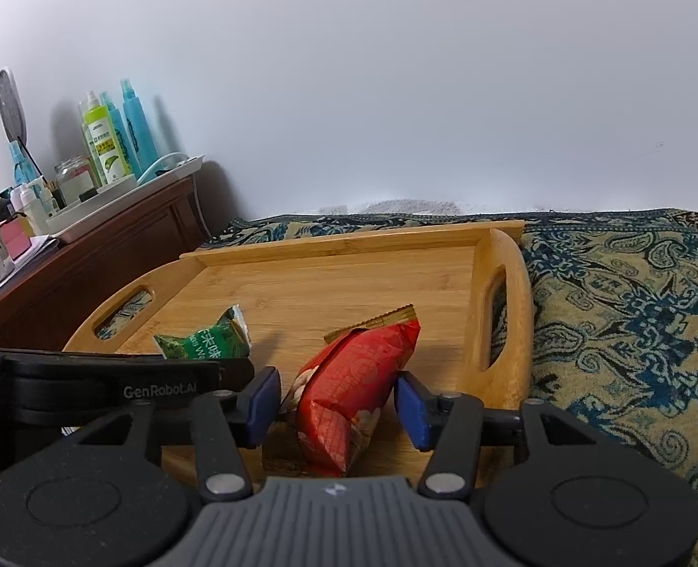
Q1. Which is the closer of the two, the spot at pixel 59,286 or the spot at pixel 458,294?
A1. spot at pixel 458,294

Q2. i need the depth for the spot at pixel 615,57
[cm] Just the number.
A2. 28.4

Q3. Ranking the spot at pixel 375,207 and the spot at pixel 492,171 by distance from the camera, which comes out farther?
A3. spot at pixel 375,207

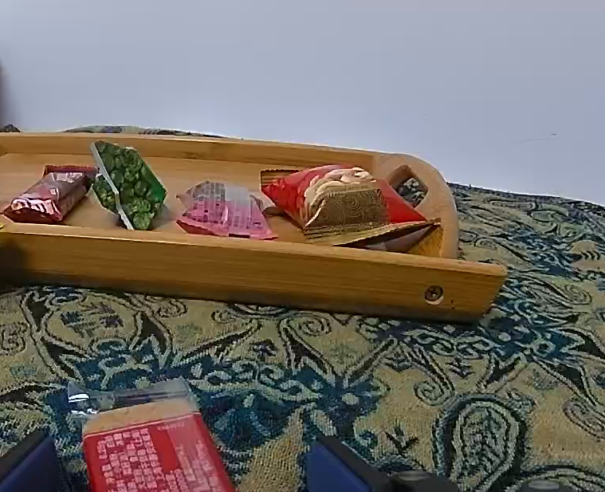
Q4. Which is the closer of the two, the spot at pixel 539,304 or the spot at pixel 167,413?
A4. spot at pixel 167,413

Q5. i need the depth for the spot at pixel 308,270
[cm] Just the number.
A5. 24.0

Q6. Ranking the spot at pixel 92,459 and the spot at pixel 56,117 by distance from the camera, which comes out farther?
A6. spot at pixel 56,117

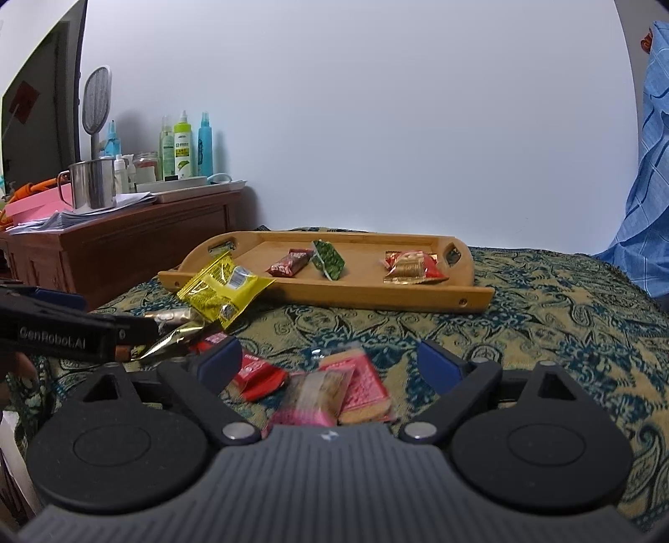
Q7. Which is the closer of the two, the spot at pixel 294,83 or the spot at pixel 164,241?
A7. spot at pixel 164,241

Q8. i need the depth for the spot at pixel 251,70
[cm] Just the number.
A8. 68.7

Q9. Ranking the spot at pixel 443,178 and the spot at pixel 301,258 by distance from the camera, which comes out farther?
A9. spot at pixel 443,178

